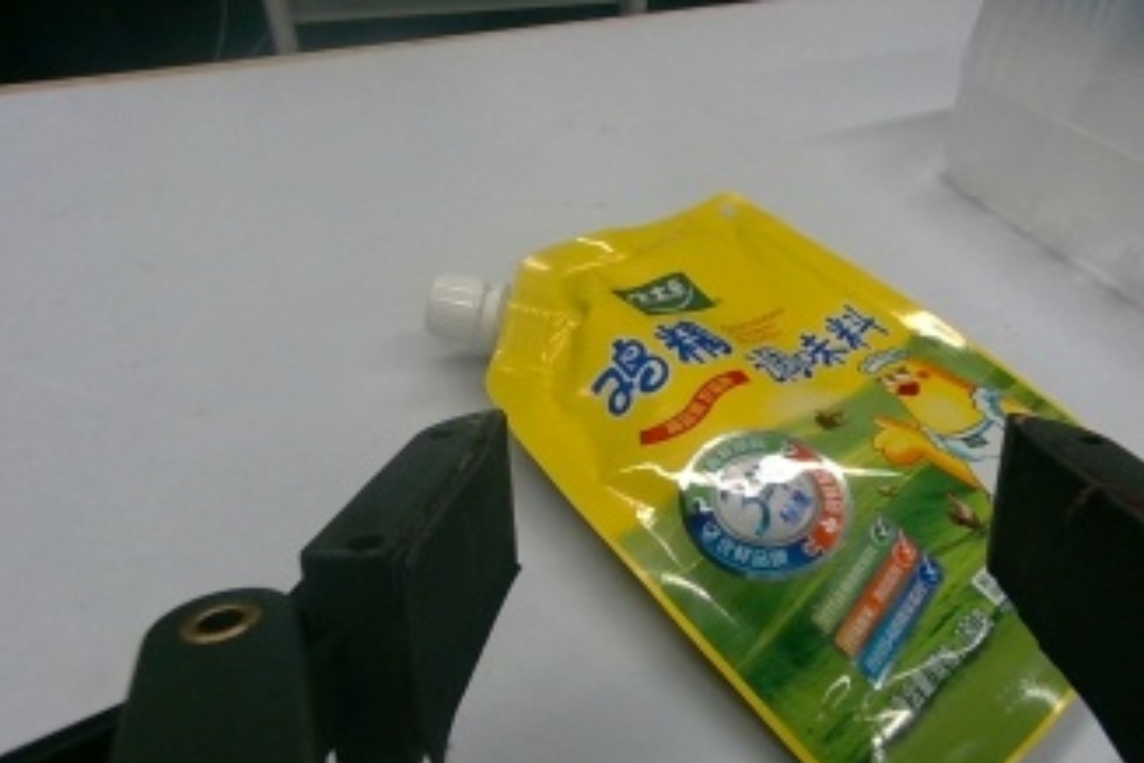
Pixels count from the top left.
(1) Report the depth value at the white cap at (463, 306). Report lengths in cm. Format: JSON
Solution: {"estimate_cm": 22.3}
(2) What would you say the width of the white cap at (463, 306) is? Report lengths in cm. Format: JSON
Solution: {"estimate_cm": 2.0}
